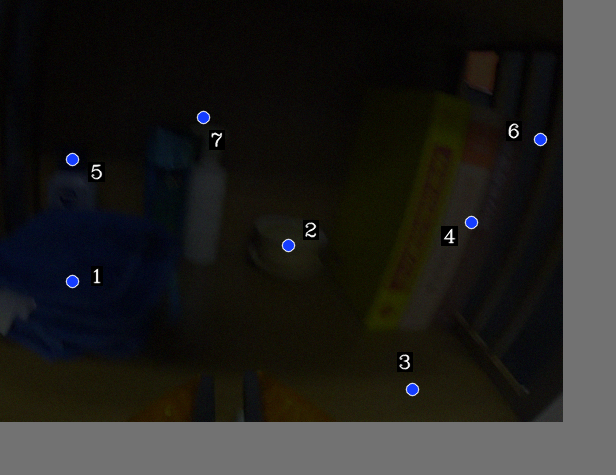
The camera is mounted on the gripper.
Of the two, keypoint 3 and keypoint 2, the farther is keypoint 2.
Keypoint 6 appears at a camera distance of 0.341 m.
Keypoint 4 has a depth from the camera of 0.379 m.
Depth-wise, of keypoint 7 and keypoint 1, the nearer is keypoint 1.
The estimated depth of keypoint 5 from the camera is 0.438 m.
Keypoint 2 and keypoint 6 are 0.323 m apart.
